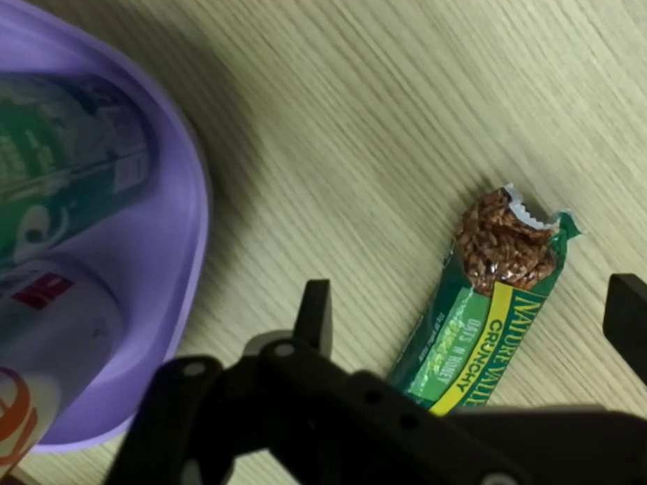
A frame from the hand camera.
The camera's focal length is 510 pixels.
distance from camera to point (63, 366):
19.5 cm.
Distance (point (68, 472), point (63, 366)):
12.3 cm.
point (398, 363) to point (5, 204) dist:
15.7 cm.
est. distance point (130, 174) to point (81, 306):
6.1 cm.
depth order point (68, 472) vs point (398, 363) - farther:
Point (68, 472).
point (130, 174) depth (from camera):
18.9 cm.
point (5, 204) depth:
13.2 cm.
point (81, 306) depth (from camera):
21.3 cm.
